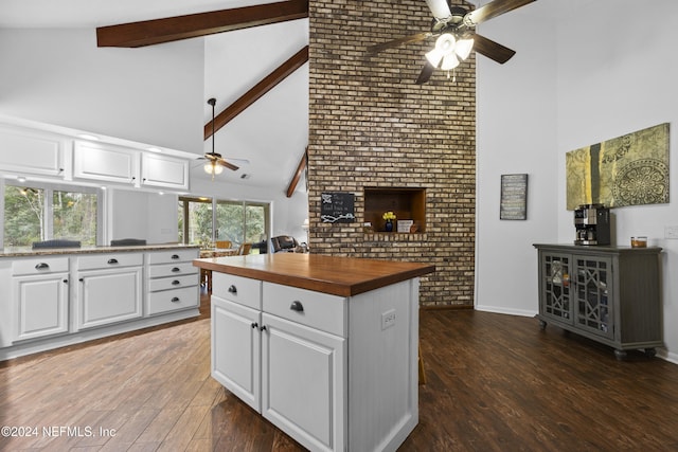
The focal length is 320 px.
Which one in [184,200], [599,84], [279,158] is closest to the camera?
[599,84]

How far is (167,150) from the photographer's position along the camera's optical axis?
12.7ft

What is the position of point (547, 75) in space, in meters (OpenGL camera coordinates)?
(2.51, 1.82, -3.81)

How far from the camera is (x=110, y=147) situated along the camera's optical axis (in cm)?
352

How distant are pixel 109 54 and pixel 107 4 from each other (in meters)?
0.57

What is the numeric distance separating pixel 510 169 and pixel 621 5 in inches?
70.0

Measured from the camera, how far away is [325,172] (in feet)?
13.3

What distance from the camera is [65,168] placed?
3156 millimetres

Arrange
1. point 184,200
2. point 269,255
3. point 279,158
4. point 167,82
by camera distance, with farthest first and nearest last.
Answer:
1. point 279,158
2. point 184,200
3. point 167,82
4. point 269,255

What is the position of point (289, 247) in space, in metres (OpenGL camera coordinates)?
(-1.35, -0.58, -8.67)

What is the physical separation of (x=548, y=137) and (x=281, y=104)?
15.9ft

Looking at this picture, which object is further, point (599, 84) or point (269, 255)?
point (599, 84)

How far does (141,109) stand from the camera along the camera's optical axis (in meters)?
3.63

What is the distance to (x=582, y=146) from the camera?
345 centimetres

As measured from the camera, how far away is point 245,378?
1.75 m

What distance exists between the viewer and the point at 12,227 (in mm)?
3117

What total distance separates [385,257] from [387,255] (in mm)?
40

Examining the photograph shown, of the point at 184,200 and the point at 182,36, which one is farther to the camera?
the point at 184,200

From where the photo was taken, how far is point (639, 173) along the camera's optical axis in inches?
110

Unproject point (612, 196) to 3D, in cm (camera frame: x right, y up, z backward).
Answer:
(265, 29, -306)

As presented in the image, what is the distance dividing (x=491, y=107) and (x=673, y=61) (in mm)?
1682

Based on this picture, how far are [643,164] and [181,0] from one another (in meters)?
4.70

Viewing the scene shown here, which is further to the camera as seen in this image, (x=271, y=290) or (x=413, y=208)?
(x=413, y=208)
